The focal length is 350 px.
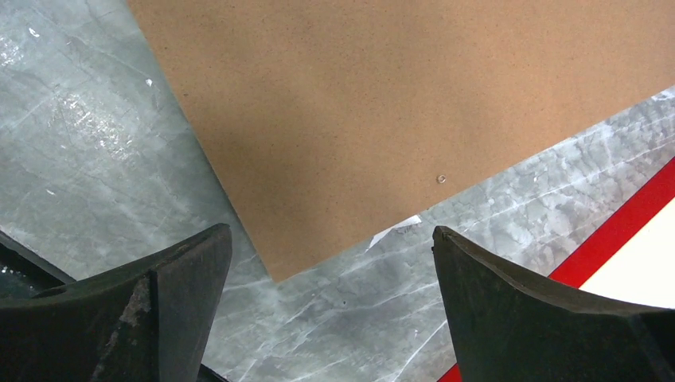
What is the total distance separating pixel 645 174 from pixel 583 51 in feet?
0.371

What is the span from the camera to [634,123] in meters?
0.220

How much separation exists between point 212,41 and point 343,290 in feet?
0.441

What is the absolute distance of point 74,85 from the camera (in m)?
0.127

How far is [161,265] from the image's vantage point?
0.096 meters

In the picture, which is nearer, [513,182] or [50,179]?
[50,179]

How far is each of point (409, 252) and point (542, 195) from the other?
3.69 inches

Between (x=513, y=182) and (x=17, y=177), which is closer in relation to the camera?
(x=17, y=177)

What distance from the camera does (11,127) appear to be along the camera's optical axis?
125mm

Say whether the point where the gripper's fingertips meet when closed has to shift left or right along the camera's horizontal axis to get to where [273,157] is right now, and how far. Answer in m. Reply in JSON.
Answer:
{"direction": "left", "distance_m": 0.026}

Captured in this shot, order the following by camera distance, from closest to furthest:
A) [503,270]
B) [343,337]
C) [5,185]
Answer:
[503,270]
[5,185]
[343,337]

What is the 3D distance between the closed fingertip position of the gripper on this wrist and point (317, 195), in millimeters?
24

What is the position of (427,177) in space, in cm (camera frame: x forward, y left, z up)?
(18.3, -4.4, 0.6)

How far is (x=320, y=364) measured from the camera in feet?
0.645

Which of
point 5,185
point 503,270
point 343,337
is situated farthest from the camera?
point 343,337

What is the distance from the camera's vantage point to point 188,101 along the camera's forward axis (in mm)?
139

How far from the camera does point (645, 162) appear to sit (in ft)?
0.765

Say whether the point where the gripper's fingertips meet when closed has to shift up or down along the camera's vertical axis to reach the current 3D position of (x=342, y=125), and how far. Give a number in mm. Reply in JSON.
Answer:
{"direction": "up", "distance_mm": 49}

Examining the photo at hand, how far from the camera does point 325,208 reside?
0.557 ft

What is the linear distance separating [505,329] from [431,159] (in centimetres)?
11.1

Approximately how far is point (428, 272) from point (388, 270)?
0.027 meters

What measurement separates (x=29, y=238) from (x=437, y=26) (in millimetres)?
196

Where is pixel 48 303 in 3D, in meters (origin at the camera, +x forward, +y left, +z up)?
(0.061, 0.053, -0.021)

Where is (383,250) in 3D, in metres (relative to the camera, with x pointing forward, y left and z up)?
(0.187, -0.021, -0.033)

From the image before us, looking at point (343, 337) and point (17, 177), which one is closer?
point (17, 177)

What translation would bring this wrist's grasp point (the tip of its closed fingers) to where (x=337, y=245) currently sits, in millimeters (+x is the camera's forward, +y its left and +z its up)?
(28, -2, -10)

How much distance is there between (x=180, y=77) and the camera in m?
0.135
